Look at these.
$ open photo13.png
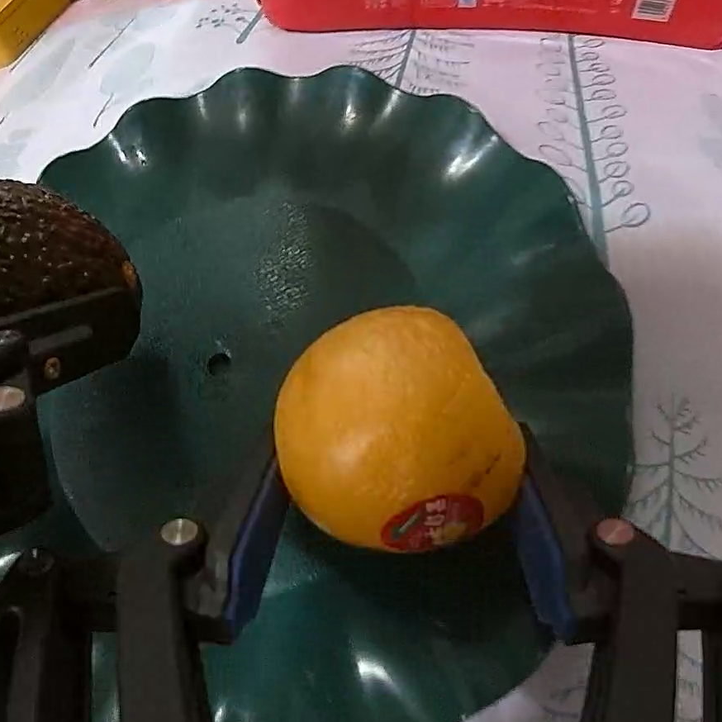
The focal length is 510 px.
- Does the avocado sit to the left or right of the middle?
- left
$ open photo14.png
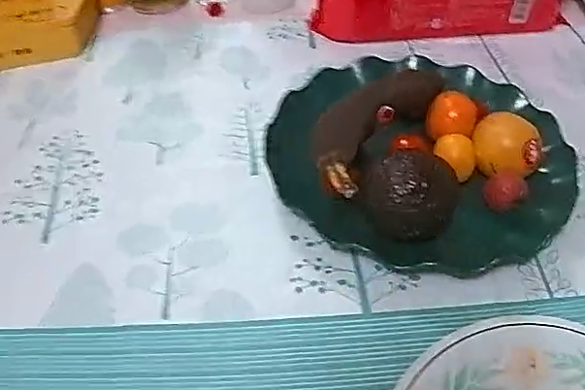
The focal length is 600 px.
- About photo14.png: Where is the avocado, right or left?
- right
